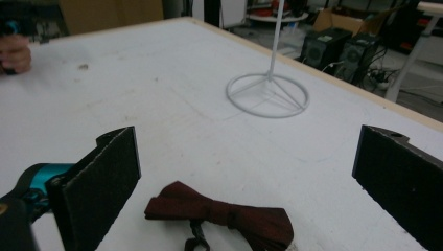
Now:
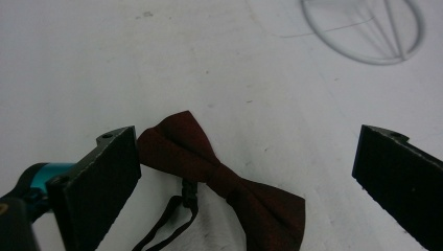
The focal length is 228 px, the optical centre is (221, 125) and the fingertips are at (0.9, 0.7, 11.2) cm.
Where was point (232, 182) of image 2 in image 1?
[226, 208]
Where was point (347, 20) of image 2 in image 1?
[260, 99]
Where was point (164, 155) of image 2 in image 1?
[172, 207]
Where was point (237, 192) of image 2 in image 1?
[233, 213]
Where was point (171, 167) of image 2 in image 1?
[178, 213]
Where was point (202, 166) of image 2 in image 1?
[201, 204]
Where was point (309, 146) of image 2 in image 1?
[272, 176]
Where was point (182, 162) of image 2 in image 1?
[185, 207]
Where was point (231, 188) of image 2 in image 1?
[227, 211]
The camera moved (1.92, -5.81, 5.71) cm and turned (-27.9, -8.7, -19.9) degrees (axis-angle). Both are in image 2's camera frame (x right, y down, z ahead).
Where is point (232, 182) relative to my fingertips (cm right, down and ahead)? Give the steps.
In image 1: (226, 208)
Lens distortion: small
Corrected for the turn = (226, 208) rotated by (27.9, 8.7, 19.9) degrees = (251, 98)
Shift in y = 98 - 182 = -84 px
Pixels from centre = 98 - 125 = -27 px
Depth = (focal length * move down - pixels from centre * move ahead) / shift = (228 * (-5.81) - (-27) * 5.71) / (-84) = (-1324.68 - (-154.17)) / (-84) = -1170.51 / (-84) = 13.9 cm
Right of the camera = (x - centre x) * depth / focal length = (232 - 221) * 13.9 / 228 = 0.7 cm
Down from the camera = (y - centre y) * depth / focal length = (182 - 125) * 13.9 / 228 = 3.5 cm
From the fingertips = (right, down, depth) - fingertips = (0.7, 3.5, 13.9) - (0.9, 0.7, 11.2) = (-0.2, 2.8, 2.7) cm
Between the fingers? no
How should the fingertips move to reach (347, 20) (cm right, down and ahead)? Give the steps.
In image 1: (260, 99)
Lens distortion: small, but there's too little parallax to triangulate reliably
Estimated depth ~ 24.1 cm
Right of the camera ~ 13.5 cm
Down from the camera ~ -11.2 cm
From the fingertips = (right, down, depth) - fingertips = (13.5, -11.2, 24.1) - (0.9, 0.7, 11.2) = (12.6, -11.9, 12.9) cm
Between the fingers? no
